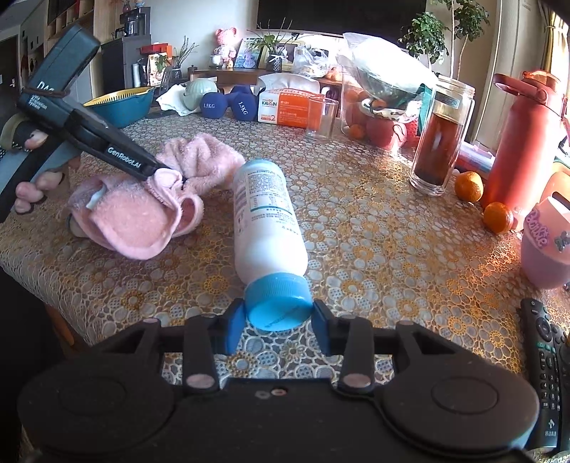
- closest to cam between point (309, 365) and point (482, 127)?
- point (309, 365)
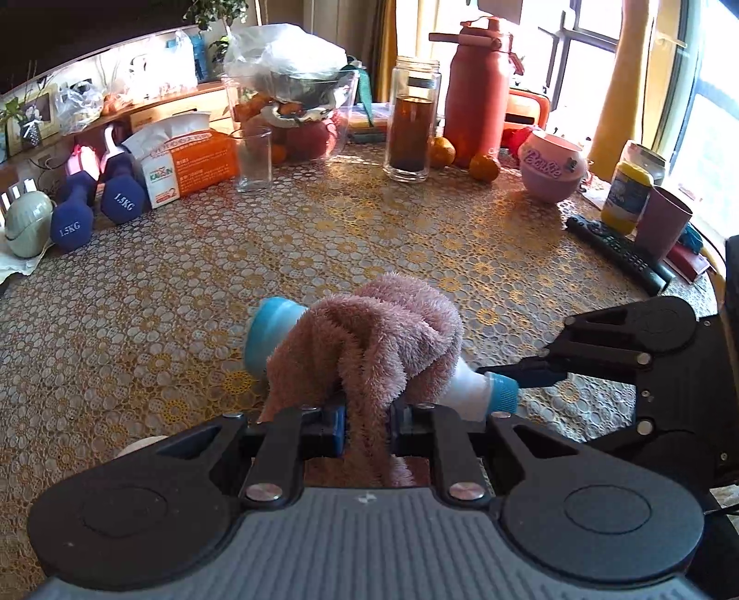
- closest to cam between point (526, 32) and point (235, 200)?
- point (235, 200)
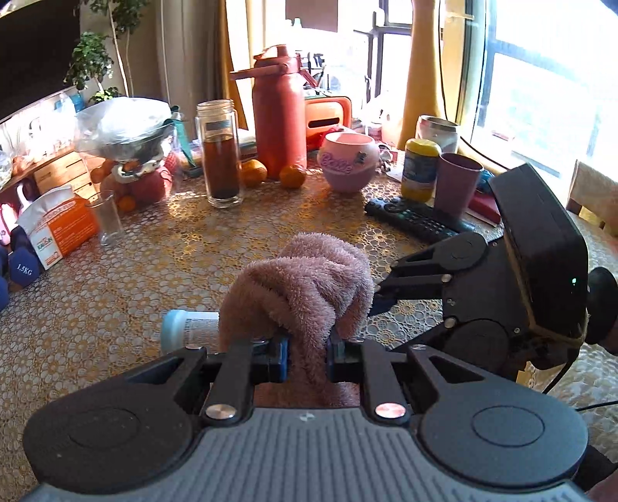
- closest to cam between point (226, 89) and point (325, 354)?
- point (325, 354)
